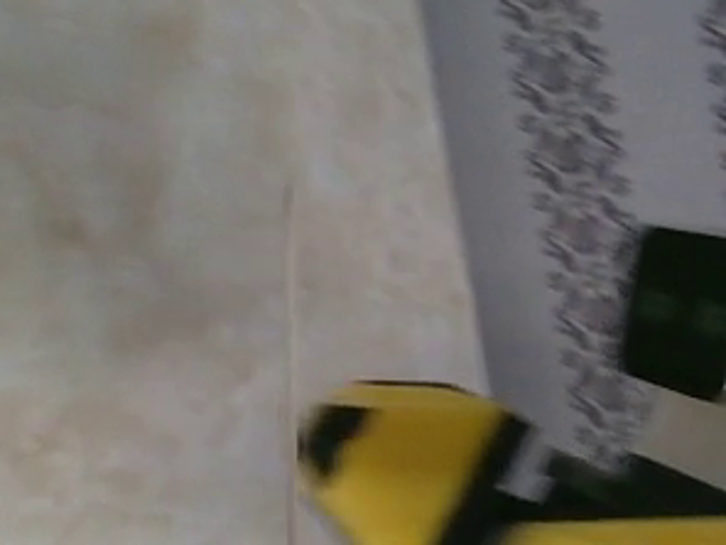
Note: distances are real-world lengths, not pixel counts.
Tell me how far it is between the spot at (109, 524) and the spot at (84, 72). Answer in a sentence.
That's roughly 18 centimeters.
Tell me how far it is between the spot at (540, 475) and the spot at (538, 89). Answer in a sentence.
That's roughly 50 centimeters.
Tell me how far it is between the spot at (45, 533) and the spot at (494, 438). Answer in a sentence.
That's roughly 17 centimeters.
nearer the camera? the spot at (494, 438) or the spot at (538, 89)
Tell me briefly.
the spot at (494, 438)
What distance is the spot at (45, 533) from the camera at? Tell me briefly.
Roughly 32 centimeters from the viewpoint.
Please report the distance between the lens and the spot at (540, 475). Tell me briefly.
Roughly 27 centimeters from the viewpoint.
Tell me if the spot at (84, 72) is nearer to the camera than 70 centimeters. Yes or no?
yes
